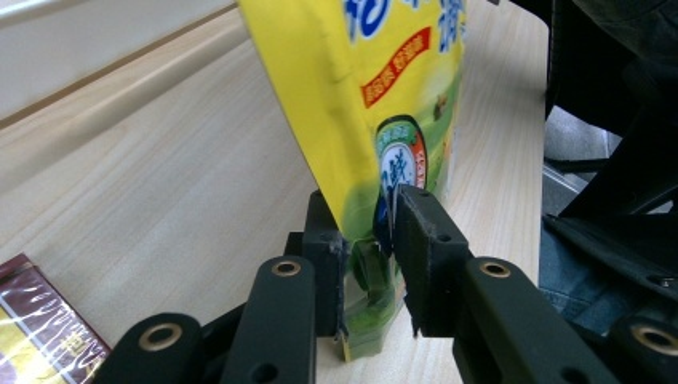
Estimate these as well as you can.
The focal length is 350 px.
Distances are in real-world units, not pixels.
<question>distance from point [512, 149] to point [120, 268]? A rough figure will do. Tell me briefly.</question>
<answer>Somewhere around 10 in.</answer>
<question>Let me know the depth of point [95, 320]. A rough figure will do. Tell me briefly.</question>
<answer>5 in, roughly.</answer>
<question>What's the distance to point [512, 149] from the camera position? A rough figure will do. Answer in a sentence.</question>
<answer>I'd say 11 in.</answer>
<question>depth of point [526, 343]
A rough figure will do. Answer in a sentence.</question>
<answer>I'd say 2 in.</answer>
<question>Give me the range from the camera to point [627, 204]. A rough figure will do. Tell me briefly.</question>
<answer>Around 18 in.</answer>
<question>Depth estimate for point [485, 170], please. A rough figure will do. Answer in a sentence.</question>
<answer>The camera is 10 in from point [485, 170].</answer>
